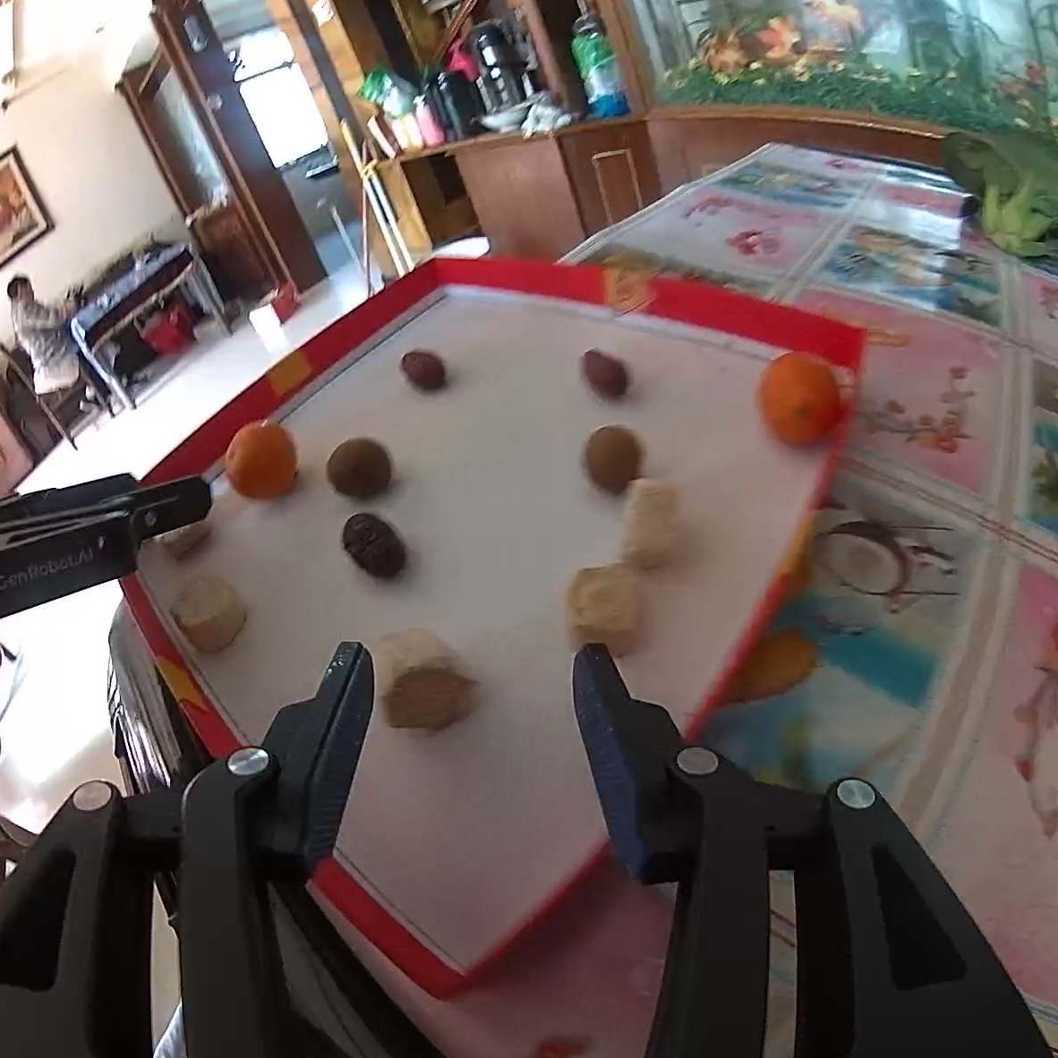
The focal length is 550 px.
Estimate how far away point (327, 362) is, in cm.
30.4
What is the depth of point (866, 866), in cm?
4.7
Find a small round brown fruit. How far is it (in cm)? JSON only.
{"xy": [610, 455], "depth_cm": 17.8}
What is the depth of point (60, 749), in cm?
121.0
